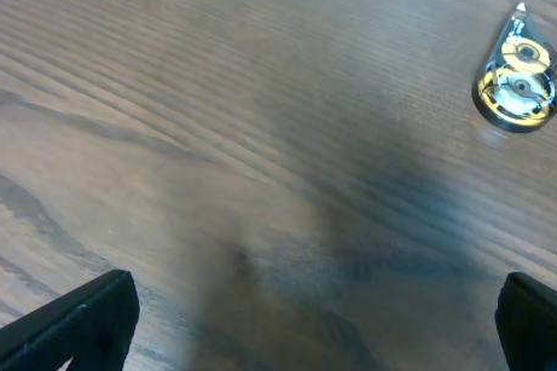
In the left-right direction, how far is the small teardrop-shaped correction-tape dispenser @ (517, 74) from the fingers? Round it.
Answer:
Compared with the fingertips, the small teardrop-shaped correction-tape dispenser @ (517, 74) sits off to the side by 0.12 metres to the right.
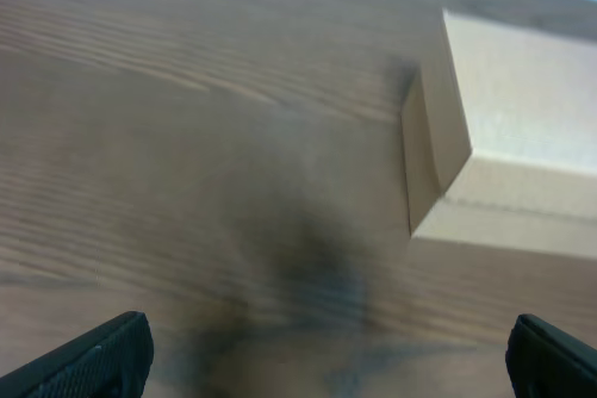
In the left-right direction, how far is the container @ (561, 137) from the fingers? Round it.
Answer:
Compared with the fingertips, the container @ (561, 137) sits off to the side by 0.14 metres to the right.
